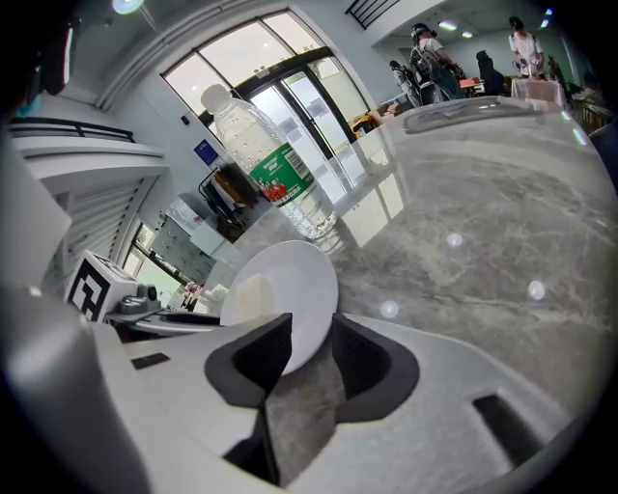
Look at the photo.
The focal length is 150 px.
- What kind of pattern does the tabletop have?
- Marble-like veining
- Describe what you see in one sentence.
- My gripper is over a grey marbled table holding a white plate and a clear plastic bottle, with glass doors and a few people in the room behind.
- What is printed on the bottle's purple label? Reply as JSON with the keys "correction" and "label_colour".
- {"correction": "The bottle's label is not purple; it is mostly green.", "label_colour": "green"}
- What's the straight distance from the spot at x=208, y=273 over to the plate seen at x=290, y=289?
- They're about 3316mm apart.
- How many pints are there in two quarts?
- Four pints
- From where this photo was taken, how far away is the plate seen at x=290, y=289?
- It's roughly 166mm from the lens.
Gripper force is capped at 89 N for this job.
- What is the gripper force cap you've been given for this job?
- 89 N
